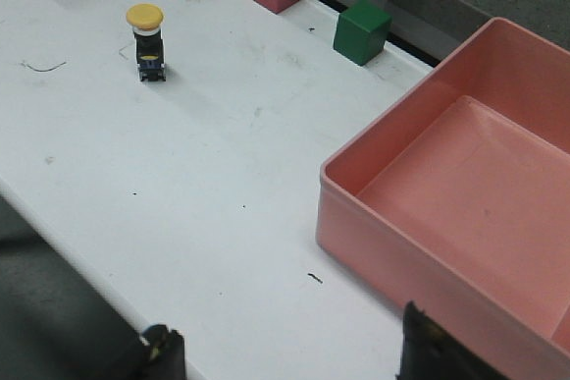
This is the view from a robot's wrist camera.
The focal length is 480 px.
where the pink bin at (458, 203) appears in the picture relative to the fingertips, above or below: Above
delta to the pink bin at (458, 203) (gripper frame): Right by 7.0 inches, down by 3.3 inches, forward by 14.9 inches
